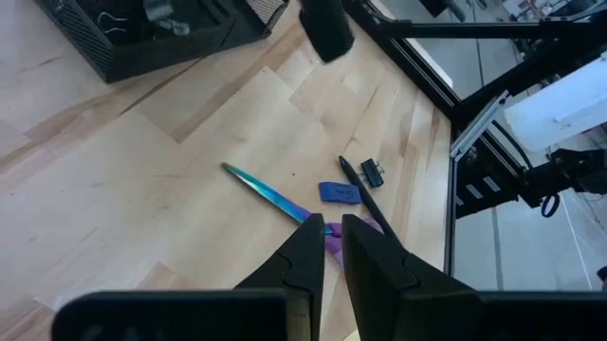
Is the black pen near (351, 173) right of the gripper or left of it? right
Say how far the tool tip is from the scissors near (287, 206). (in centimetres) 16.7
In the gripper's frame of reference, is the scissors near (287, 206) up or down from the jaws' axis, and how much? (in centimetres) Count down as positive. 6.7
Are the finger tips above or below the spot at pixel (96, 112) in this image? below
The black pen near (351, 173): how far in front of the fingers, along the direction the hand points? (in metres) 0.226
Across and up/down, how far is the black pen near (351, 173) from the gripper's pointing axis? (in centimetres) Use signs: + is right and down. [3.9, 6.2]
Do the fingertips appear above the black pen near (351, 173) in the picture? no
